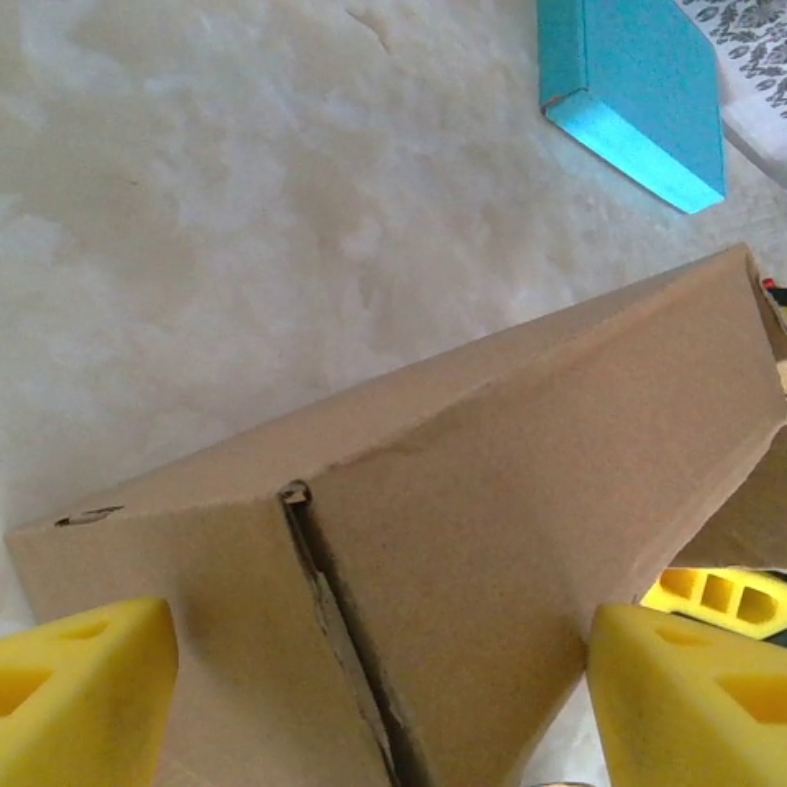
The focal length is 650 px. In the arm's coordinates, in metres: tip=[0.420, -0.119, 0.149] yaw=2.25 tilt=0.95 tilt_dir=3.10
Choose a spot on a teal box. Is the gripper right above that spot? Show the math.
Teal box: at (628, 72)
Where the gripper would land: (381, 634)
Error right in the picture ≈ 0.288 m
Error up in the picture ≈ 0.297 m
Picture right, in the arm's axes = (cos(yaw), sin(yaw)) = (cos(2.25), sin(2.25)) = (-0.628, 0.778)
Picture up, in the arm's axes = (-sin(yaw), cos(yaw)) = (-0.778, -0.628)
Move = error right × picture right + error up × picture up = 0.288 × (-0.628, 0.778) + 0.297 × (-0.778, -0.628) = (-0.412, 0.038) m
Goal = tip + move = (0.420, -0.119) + (-0.412, 0.038) = (0.008, -0.081) m
Distance to move = √((-0.412)² + 0.038²) = 0.414 m
Lined up (within 0.02 m)? 0.414 ≥ 0.02, so no
